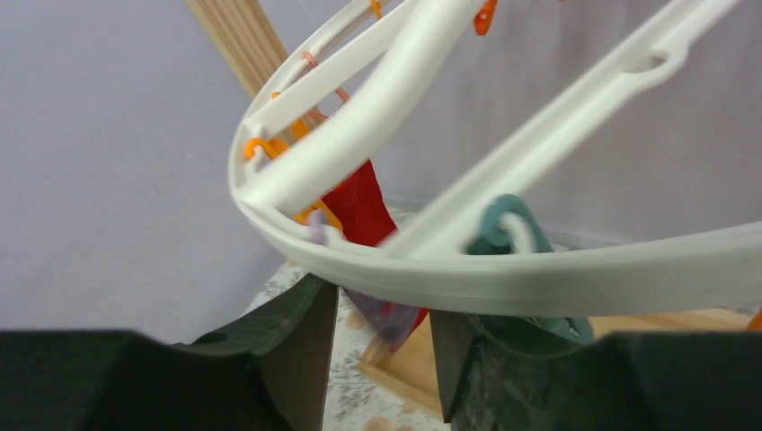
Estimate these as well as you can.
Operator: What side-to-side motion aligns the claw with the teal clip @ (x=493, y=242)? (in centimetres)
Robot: 3 cm to the right
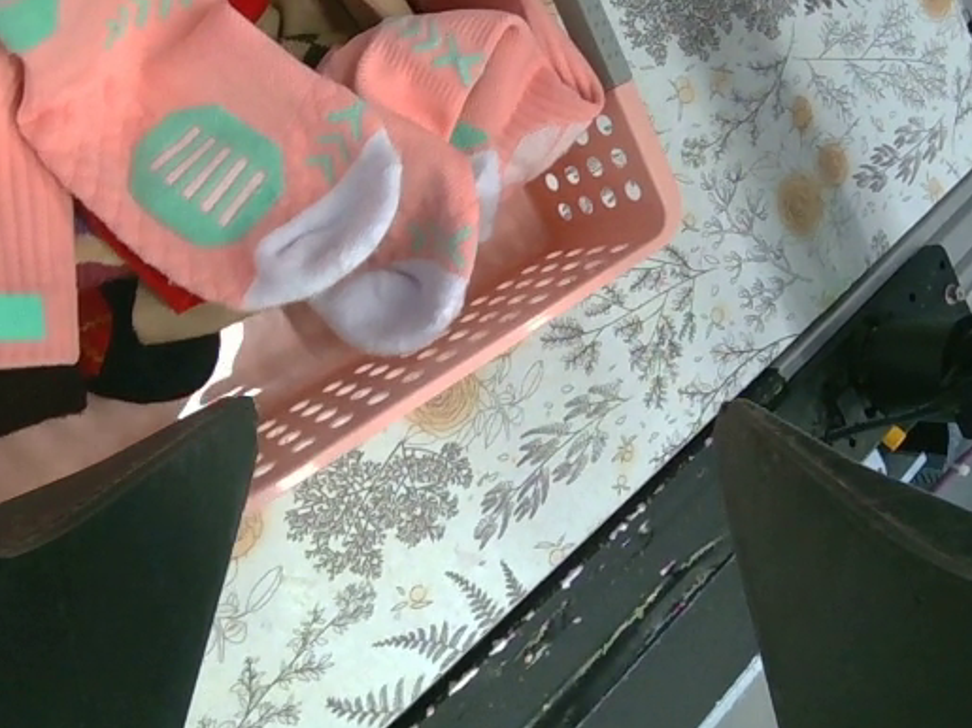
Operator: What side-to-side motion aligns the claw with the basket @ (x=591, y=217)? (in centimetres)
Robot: 4 cm to the right
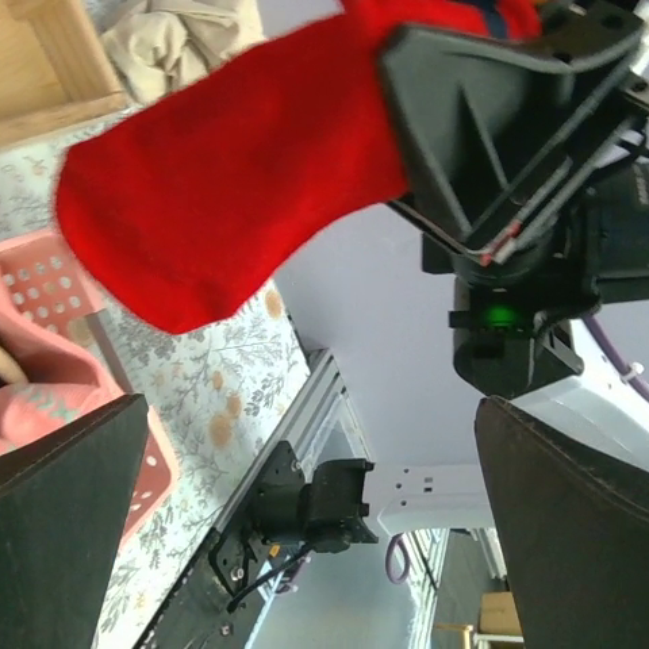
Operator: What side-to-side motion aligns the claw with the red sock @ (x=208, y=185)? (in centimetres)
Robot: 3 cm to the left
